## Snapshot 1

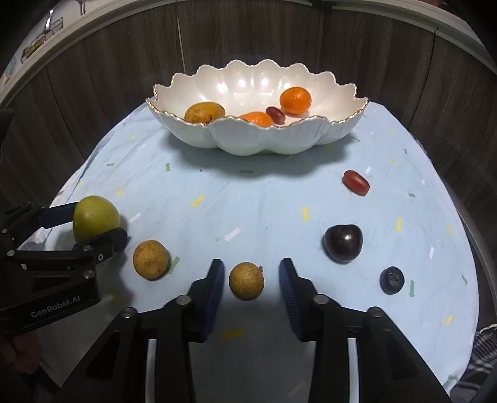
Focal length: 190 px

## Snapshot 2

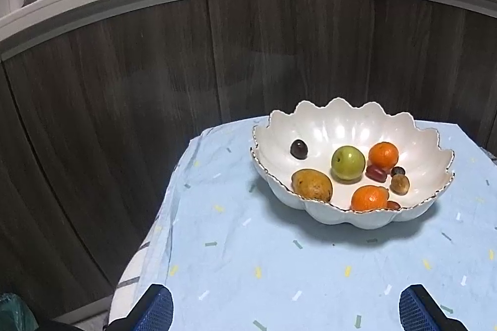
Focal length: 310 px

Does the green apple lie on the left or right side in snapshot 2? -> right
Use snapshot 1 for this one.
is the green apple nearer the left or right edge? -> left
